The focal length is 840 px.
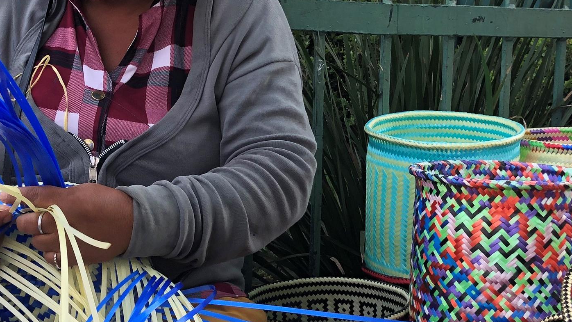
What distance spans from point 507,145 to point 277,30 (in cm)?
67

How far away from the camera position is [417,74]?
96.1 inches

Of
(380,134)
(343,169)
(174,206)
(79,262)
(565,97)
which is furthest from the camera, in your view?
(565,97)

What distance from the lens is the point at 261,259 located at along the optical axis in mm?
2259

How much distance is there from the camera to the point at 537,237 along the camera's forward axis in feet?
5.19

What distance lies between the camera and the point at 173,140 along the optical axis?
1541 millimetres

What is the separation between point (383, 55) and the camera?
7.04ft

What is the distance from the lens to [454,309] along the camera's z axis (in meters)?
1.64

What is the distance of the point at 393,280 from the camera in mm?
2008

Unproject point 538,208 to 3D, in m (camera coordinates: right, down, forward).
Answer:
(0.48, 0.09, 1.57)

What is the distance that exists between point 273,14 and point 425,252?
562mm

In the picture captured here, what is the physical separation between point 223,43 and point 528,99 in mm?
1415

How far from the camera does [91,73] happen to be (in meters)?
1.59

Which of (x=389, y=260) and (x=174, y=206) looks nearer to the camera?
(x=174, y=206)

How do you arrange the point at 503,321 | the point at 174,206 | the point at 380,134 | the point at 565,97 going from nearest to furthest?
the point at 174,206 < the point at 503,321 < the point at 380,134 < the point at 565,97

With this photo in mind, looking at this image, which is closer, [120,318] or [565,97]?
[120,318]

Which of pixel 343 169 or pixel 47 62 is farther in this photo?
pixel 343 169

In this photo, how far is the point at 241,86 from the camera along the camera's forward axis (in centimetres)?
155

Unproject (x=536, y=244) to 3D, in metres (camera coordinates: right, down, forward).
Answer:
(0.48, 0.16, 1.59)

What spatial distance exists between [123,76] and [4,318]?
0.47m

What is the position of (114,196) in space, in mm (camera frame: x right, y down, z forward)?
(-258, 53, 1307)

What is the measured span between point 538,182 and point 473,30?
0.70 m

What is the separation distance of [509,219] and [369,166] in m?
0.51
